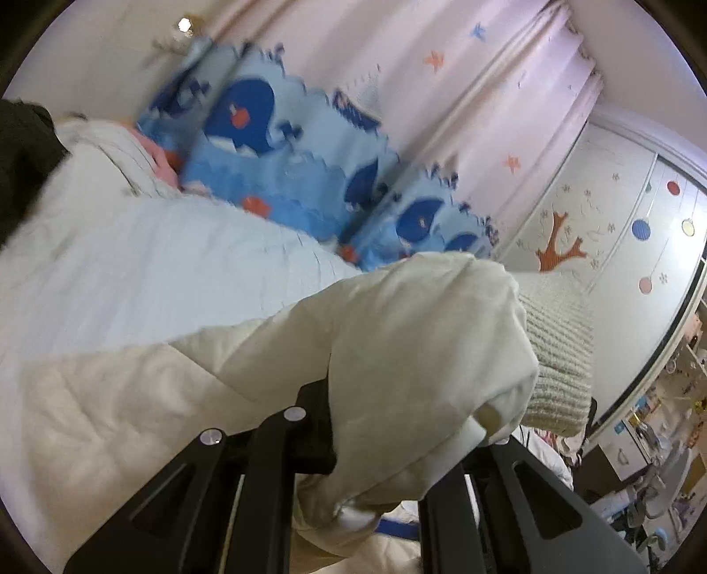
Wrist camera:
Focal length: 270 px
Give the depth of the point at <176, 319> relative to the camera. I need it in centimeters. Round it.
38 cm.

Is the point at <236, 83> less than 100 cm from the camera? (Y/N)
Y.

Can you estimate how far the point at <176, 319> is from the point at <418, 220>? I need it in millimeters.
831 mm.

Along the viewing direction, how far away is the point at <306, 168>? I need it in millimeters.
794 mm.

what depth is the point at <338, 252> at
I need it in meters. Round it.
1.02 m.

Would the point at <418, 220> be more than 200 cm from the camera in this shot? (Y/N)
N.

